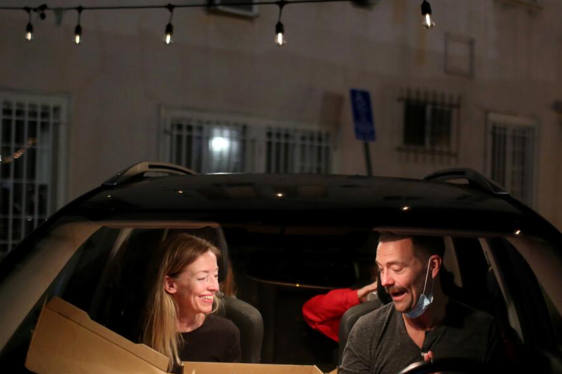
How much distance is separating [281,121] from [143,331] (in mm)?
7107

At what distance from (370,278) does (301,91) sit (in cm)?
675

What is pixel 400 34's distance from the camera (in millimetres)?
10392

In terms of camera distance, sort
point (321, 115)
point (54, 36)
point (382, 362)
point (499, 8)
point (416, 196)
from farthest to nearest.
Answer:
point (499, 8) > point (321, 115) > point (54, 36) > point (382, 362) > point (416, 196)

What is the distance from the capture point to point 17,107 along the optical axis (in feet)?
24.1

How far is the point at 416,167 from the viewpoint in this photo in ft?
34.6

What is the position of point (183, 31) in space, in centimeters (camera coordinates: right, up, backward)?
(-115, 184, -847)

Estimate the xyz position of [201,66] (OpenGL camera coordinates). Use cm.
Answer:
(-95, 144, -860)

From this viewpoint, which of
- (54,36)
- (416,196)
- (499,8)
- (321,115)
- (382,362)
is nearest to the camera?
(416,196)

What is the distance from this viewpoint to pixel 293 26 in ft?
30.6

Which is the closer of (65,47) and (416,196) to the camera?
(416,196)

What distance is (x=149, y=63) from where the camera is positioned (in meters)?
8.20

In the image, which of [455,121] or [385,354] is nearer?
[385,354]

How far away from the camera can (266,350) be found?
2520 mm

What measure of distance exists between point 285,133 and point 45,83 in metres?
3.14

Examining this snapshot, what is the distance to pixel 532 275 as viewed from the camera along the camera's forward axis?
101 inches

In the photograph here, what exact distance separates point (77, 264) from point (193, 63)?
6.29 m

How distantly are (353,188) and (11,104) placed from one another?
6.28 m

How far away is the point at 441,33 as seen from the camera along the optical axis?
35.8 ft

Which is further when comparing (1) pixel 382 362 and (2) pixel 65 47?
(2) pixel 65 47

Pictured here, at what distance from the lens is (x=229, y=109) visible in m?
8.78

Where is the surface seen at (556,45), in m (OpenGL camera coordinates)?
(4.76, 2.46, -12.66)

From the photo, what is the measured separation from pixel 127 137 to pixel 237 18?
6.91ft
